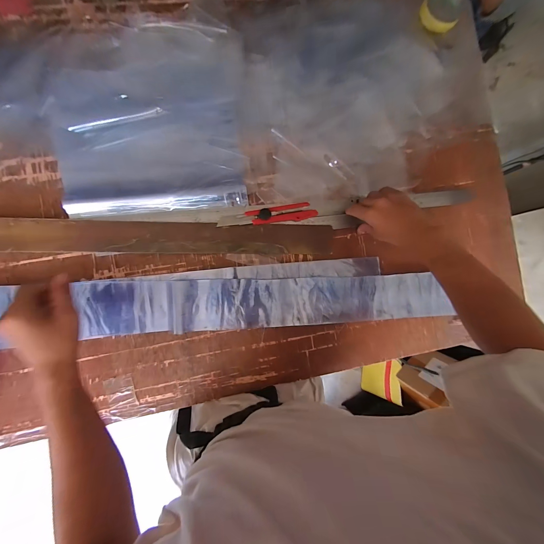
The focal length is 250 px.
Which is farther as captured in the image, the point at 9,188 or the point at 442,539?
the point at 9,188

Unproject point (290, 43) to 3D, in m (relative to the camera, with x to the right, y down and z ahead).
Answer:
(0.032, -0.411, 0.449)

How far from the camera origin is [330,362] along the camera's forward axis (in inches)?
19.29

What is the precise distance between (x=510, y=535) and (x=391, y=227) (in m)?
0.346

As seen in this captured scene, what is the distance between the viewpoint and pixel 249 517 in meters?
0.207

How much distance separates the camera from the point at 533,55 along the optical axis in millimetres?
882

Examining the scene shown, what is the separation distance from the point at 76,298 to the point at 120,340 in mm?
99

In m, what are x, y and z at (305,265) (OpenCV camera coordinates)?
(0.065, -0.013, 0.481)

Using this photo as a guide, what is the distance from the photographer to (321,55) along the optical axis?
0.453 metres

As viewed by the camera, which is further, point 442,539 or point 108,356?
point 108,356

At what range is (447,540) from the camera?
170mm

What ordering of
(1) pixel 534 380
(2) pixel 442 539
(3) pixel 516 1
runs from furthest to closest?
(3) pixel 516 1 → (1) pixel 534 380 → (2) pixel 442 539

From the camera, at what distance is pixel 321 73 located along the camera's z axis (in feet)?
1.488

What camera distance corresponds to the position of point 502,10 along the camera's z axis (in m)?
0.780

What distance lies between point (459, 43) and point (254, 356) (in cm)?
79.9

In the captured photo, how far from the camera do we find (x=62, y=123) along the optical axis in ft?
1.390

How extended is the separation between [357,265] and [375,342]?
0.161 meters

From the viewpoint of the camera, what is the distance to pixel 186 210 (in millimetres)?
454

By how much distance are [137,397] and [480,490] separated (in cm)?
47.5

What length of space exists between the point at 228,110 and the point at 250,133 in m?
0.053

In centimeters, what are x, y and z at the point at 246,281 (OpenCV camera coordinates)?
(-4.6, 1.7, 44.7)

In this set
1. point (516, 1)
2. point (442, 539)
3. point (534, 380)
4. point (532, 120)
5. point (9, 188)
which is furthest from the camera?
point (532, 120)

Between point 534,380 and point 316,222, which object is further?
point 316,222
